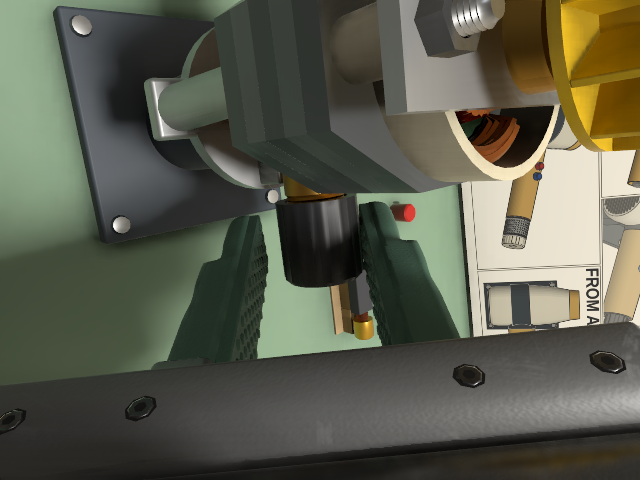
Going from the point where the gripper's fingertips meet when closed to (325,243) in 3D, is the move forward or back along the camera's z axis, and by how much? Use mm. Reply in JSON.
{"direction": "back", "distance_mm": 23}

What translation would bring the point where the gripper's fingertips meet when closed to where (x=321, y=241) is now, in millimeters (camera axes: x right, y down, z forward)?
(3, 3, -23)

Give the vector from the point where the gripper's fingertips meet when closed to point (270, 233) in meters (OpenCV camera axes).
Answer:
(-0.024, -0.001, 0.082)

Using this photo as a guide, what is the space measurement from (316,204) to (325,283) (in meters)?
0.03

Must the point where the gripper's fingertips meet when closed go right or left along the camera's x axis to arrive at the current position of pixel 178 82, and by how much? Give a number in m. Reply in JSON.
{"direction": "left", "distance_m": 0.038}

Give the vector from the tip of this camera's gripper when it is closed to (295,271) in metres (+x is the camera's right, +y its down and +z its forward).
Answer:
(-0.005, 0.012, -0.018)

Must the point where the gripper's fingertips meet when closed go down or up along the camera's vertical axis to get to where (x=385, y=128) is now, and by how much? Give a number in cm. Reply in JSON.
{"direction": "up", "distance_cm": 2.0}

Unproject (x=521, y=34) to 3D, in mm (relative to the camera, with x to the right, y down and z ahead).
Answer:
(36, -37, 82)

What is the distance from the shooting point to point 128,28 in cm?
18.3

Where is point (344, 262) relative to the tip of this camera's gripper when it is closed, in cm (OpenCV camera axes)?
(1.1, 0.9, -2.0)

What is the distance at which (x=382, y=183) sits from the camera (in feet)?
0.34

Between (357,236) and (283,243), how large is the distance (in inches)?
0.95

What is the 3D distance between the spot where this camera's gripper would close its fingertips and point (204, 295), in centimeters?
5.5

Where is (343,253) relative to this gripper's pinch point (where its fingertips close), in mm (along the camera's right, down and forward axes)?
(10, 7, -21)

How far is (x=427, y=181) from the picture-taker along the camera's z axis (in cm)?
10.3

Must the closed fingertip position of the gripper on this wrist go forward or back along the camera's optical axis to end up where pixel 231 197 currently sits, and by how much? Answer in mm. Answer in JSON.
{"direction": "forward", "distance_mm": 56}

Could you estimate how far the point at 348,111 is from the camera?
0.279 feet

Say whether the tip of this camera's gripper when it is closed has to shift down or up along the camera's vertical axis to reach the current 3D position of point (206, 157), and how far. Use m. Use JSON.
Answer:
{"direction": "up", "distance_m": 0.025}

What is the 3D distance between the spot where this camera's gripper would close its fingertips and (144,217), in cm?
7.7

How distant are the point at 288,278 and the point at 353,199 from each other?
0.03 meters
